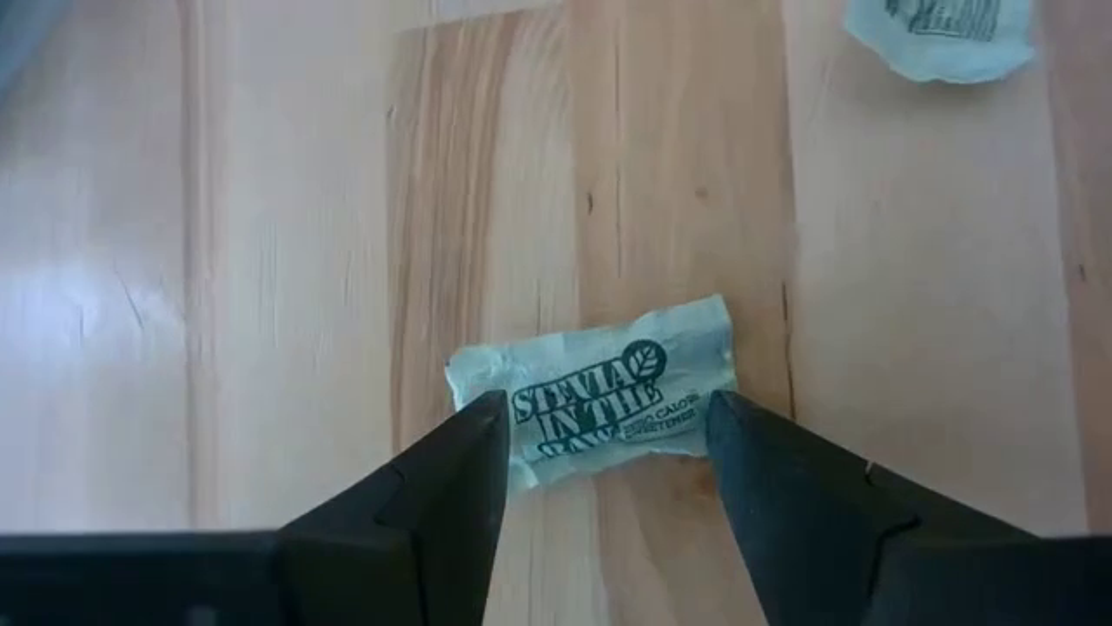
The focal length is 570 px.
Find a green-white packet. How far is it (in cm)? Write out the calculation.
Location: (608, 388)
Endpoints: (585, 331), (612, 464)
Size in pixels = √((612 - 585)² + (464 - 331)²) = 136 px
Real size ≈ 2.6 cm
Depth = focal length × real size / size in pixels = 570 × 2.6 / 136 = 10.9 cm
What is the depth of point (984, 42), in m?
0.097
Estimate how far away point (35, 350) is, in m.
0.144
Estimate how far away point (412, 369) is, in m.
0.121
